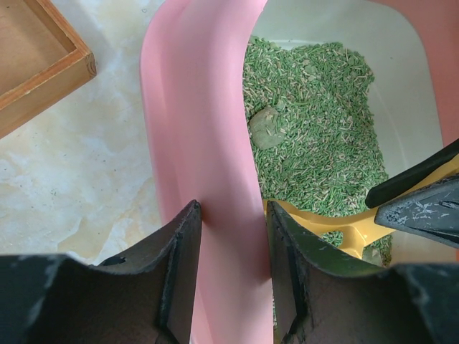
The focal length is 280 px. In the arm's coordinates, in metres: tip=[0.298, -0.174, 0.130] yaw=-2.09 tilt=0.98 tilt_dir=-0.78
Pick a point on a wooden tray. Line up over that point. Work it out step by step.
Wooden tray: pixel (54, 64)
Spot straight below the gripper: (234, 208)
Offset right in the picture: about -0.099 m
Offset up in the picture: about 0.089 m
Picture right, in the arm's axes = (cos(yaw), sin(yaw)) = (cos(-2.09), sin(-2.09)) = (-0.496, -0.868)
Picture up, in the arm's axes = (-sin(yaw), cos(yaw)) = (0.868, -0.496)
Move = offset right * picture right + offset up * picture up = -0.099 * (-0.496, -0.868) + 0.089 * (0.868, -0.496) = (0.126, 0.042) m
Target = tip + move = (0.298, -0.174) + (0.126, 0.042) = (0.424, -0.132) m
Length of the move = sqrt(0.126^2 + 0.042^2) = 0.133 m
Already lined up (within 0.02 m)? 0.133 >= 0.02, so no
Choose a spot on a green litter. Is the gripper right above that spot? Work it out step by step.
Green litter: pixel (323, 168)
Spot straight below the gripper: (234, 208)
Offset right in the picture: about 0.123 m
Offset up in the picture: about 0.029 m
Picture right, in the arm's axes = (cos(yaw), sin(yaw)) = (cos(-2.09), sin(-2.09)) = (-0.496, -0.868)
Picture up, in the arm's axes = (-sin(yaw), cos(yaw)) = (0.868, -0.496)
Move = offset right * picture right + offset up * picture up = 0.123 * (-0.496, -0.868) + 0.029 * (0.868, -0.496) = (-0.036, -0.121) m
Target = tip + move = (0.298, -0.174) + (-0.036, -0.121) = (0.262, -0.295) m
Length of the move = sqrt((-0.036)^2 + (-0.121)^2) = 0.126 m
Lined up (within 0.02 m)? 0.126 >= 0.02, so no
